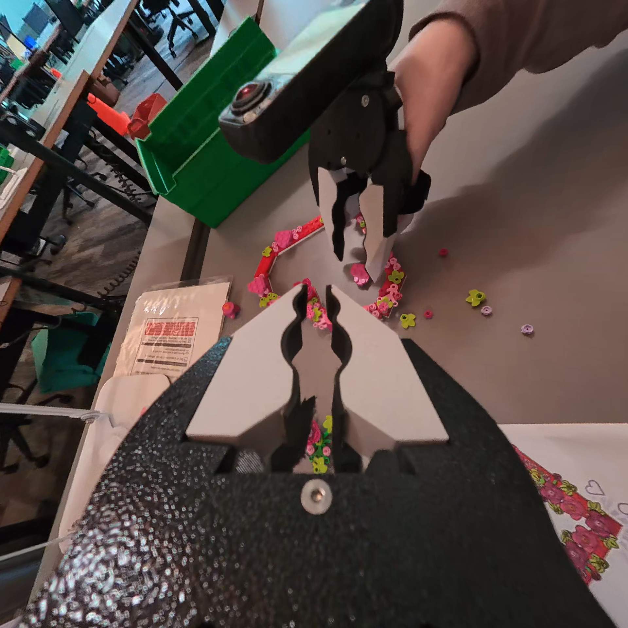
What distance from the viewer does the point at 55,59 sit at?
373.8cm

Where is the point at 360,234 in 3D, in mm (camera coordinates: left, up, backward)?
(-56, 96, -315)

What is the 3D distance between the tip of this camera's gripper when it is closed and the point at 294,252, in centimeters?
21.2

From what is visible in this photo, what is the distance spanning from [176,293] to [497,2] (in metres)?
0.457

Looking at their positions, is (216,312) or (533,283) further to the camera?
(216,312)

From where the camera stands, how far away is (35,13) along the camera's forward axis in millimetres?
3931

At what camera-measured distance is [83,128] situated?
57.38 inches

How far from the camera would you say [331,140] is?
7.91 inches

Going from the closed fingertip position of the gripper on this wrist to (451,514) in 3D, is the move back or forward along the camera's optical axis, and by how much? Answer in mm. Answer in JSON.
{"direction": "back", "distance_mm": 105}

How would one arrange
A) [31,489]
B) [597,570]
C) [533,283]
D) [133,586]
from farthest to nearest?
[31,489] > [533,283] > [597,570] > [133,586]

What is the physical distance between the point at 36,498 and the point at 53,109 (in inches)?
91.86

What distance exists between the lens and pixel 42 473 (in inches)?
68.17

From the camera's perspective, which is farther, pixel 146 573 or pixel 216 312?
pixel 216 312

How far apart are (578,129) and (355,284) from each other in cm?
25.0

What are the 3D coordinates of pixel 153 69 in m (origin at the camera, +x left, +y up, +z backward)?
(2.192, 3.348, -3.608)

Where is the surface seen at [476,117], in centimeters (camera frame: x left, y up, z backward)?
(-18.4, 22.3, -30.0)

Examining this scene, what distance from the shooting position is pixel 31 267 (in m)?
3.102

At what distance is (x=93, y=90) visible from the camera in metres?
3.603

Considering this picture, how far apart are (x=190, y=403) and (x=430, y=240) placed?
27.5 cm

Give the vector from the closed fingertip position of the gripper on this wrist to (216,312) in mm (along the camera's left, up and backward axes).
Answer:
(137, -13, -219)

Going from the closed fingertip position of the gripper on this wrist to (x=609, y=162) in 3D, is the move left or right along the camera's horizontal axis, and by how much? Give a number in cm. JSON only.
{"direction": "right", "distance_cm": 25.5}

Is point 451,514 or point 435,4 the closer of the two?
point 451,514

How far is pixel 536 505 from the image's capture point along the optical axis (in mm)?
52

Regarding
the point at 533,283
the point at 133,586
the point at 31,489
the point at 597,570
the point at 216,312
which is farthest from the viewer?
the point at 31,489

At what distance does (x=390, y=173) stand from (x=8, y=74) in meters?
6.865

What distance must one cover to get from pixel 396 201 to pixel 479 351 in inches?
5.60

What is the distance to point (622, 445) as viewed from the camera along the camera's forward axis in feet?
0.561
